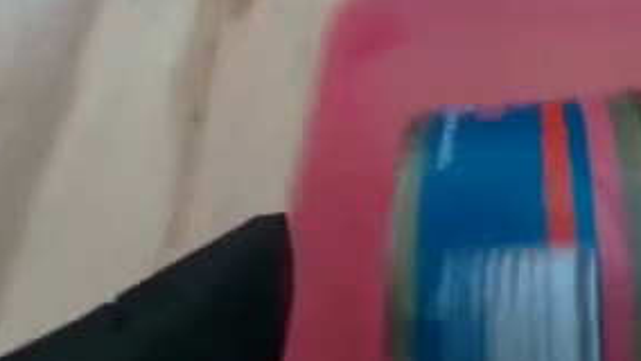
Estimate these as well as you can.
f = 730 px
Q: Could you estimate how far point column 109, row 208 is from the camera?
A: ~22.8 cm
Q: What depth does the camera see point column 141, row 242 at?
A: ~21.9 cm
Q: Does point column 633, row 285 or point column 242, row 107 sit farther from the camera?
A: Point column 242, row 107
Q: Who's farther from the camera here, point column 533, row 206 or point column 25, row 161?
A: Point column 25, row 161
